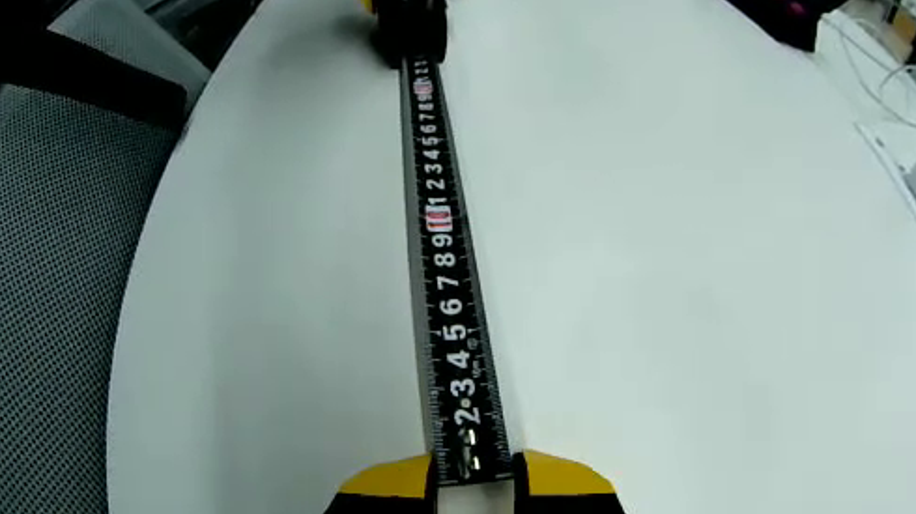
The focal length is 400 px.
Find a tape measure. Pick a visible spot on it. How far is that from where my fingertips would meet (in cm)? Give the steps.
Where the fingertips would meet: at (488, 440), depth ≈ 12.5 cm
Tape measure: at (470, 447), depth ≈ 11.4 cm
Forward = object depth - fingertip depth = 11.4 - 12.5 = -1.1 cm
Right of the fingertips ≈ -0.6 cm
Down from the fingertips ≈ -0.3 cm
Total distance = sqrt(forward^2 + right^2 + down^2) = sqrt((-1.1)^2 + (-0.6)^2 + (-0.3)^2) = 1.3 cm
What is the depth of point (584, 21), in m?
0.262
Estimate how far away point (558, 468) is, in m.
0.090
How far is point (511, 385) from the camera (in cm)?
13.9
